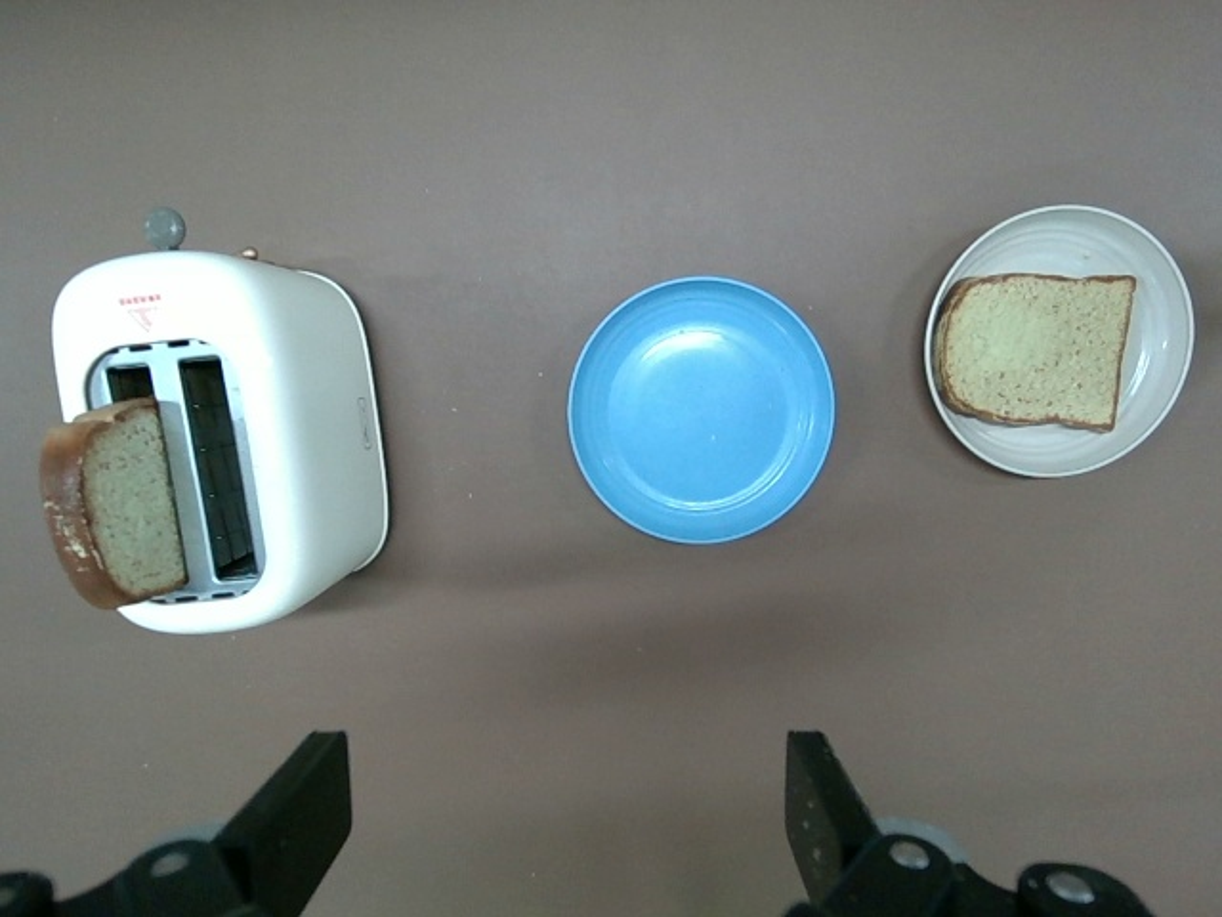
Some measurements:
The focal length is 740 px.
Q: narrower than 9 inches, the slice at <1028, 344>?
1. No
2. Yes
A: 2.
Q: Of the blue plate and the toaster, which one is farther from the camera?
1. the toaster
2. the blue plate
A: 2.
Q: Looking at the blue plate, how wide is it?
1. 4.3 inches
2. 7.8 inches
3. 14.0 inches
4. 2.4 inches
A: 2.
